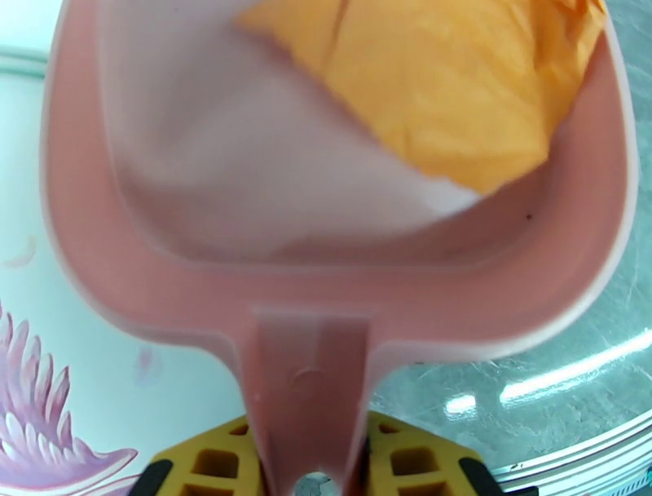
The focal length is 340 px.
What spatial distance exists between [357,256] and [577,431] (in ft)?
1.496

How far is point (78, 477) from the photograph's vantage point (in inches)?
9.14

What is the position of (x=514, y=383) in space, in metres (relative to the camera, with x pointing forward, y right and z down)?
(0.338, 0.238, 0.153)

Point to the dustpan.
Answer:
[244, 188]

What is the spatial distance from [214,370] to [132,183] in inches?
17.14

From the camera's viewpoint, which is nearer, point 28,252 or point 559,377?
point 28,252

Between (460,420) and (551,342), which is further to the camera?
(460,420)

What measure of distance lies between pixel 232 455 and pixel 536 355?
1.257 ft

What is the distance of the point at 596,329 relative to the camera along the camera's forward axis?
0.946 feet

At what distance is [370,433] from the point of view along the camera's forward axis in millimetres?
75

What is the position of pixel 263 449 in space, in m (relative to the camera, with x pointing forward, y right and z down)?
(0.061, -0.011, 0.039)

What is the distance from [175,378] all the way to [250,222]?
0.401 metres

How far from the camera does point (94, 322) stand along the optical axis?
0.328 meters

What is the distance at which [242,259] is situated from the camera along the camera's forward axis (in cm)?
8.4

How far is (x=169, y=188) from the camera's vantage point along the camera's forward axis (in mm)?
84

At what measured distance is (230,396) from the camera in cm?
47.1

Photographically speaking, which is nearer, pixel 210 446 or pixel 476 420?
pixel 210 446

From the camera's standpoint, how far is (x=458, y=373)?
371 millimetres

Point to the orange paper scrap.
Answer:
(456, 90)
